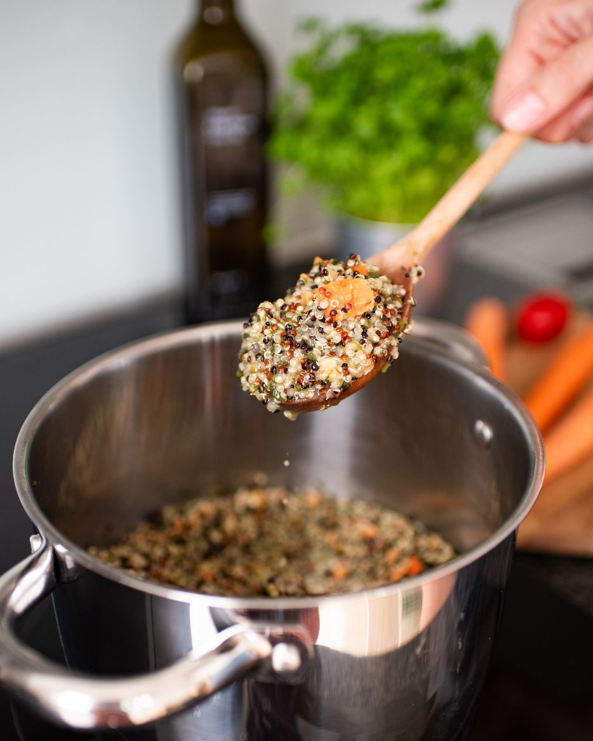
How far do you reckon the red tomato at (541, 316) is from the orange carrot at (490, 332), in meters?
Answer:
Roughly 0.035 m.
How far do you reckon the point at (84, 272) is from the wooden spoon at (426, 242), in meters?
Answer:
Roughly 0.242 m.
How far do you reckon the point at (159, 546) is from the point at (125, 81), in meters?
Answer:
Roughly 0.255 m.
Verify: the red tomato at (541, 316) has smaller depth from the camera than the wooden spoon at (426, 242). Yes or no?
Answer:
No.
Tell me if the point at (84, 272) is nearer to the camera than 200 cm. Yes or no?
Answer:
Yes.
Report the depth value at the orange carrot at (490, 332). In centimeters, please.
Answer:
Roughly 68.2 cm.
